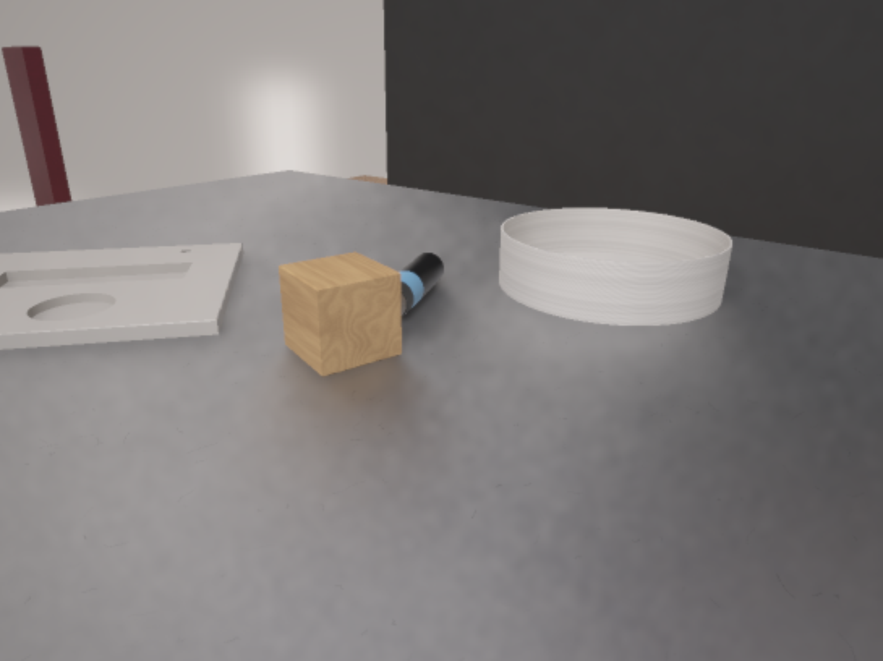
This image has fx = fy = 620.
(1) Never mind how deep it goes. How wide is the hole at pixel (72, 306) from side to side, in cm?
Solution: 4.4
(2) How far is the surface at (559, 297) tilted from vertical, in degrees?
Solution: 1
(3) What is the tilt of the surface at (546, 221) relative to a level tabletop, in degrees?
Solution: 90
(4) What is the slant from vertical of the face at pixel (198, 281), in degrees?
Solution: 90
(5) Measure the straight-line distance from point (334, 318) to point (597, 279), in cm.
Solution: 14.8
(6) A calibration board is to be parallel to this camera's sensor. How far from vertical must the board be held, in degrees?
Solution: 23
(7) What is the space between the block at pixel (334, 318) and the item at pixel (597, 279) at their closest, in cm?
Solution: 9.8
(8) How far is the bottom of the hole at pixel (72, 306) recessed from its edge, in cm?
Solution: 0.6
